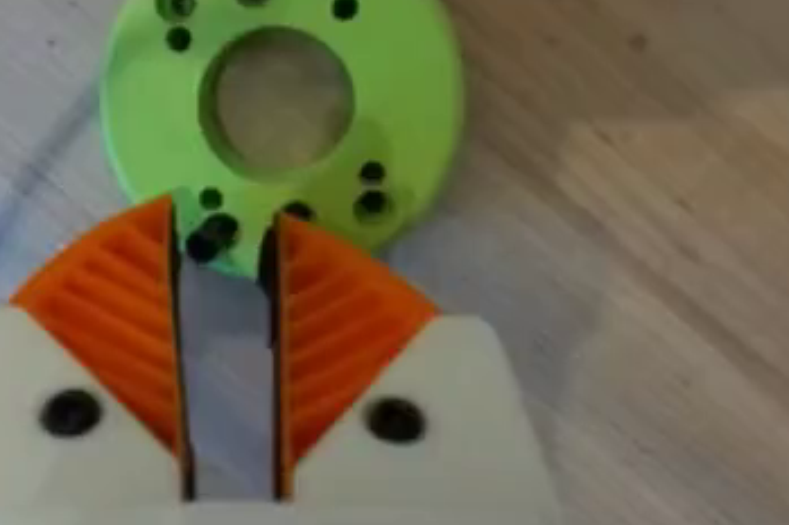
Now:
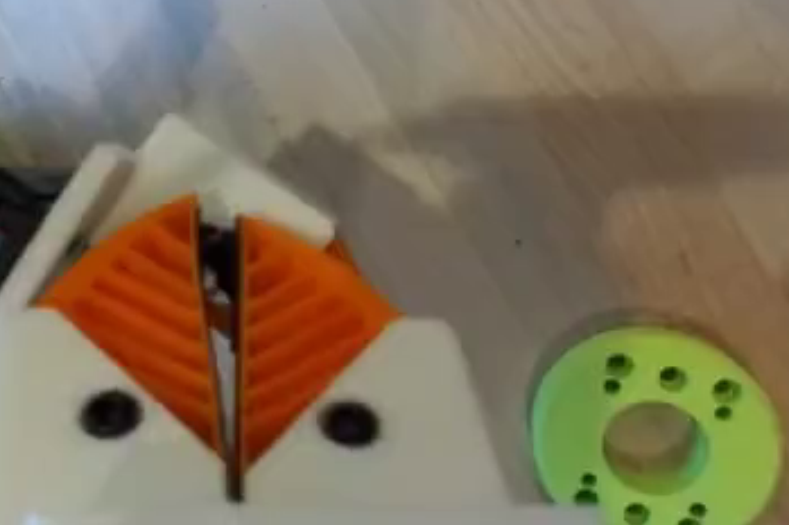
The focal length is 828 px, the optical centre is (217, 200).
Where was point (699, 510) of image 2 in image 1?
[377, 181]
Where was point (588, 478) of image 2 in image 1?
[213, 199]
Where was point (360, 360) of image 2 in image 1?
on the gripper
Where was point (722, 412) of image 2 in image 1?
[354, 17]
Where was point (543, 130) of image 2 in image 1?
out of view
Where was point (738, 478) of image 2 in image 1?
[404, 106]
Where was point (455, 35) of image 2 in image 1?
out of view
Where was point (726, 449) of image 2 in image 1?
[372, 66]
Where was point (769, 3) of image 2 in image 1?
out of view
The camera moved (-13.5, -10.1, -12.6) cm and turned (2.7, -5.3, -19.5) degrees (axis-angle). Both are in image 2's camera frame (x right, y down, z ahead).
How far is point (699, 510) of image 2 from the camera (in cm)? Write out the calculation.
Same point in image 1: (377, 181)
Lens distortion: small
Without the rotation = (377, 181) rotated by (-2.7, 5.3, 19.5) degrees = (447, 288)
Shift in x = 447 − 699 = -252 px
Pixels from centre = 447 − 217 = 230 px
Depth = (focal length × move right − pixels from centre × move ahead) ÷ shift = (828 × (-13.5) − 230 × (-12.6)) ÷ (-252) = (-11178 − (-2898)) ÷ (-252) = -8280 ÷ (-252) = 32.9 cm
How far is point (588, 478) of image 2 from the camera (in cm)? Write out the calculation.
Same point in image 1: (213, 199)
Lens distortion: small
Without the rotation = (213, 199) rotated by (-2.7, 5.3, 19.5) degrees = (282, 249)
Shift in x = 282 − 588 = -306 px
Pixels from centre = 282 − 217 = 65 px
Depth = (focal length × move right − pixels from centre × move ahead) ÷ shift = (828 × (-13.5) − 65 × (-12.6)) ÷ (-306) = (-11178 − (-819)) ÷ (-306) = -10359 ÷ (-306) = 33.9 cm
